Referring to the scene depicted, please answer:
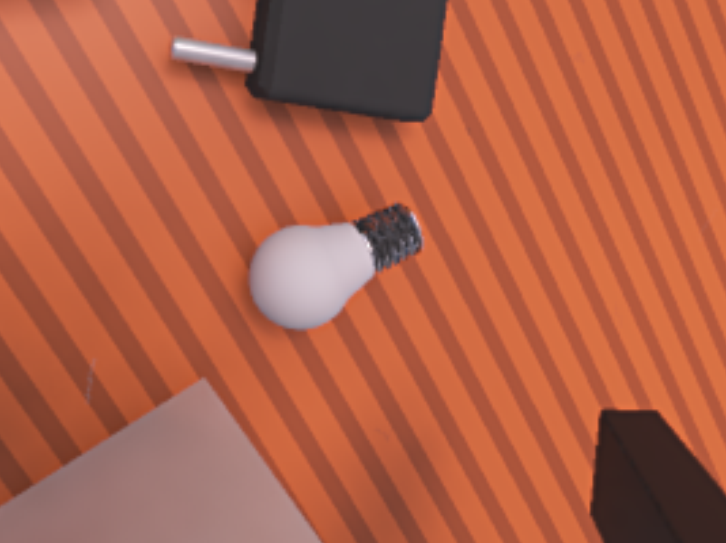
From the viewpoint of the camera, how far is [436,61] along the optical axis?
0.504ft

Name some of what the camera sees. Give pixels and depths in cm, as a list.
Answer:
- bulb [327, 264]: 14.6 cm
- plug [333, 25]: 14.3 cm

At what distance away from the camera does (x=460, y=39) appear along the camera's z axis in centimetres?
17.0

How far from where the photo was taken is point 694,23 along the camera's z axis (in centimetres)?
19.6

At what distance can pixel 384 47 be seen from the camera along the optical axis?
14.8 centimetres

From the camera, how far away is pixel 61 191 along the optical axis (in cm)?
14.3

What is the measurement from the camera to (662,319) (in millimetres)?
208
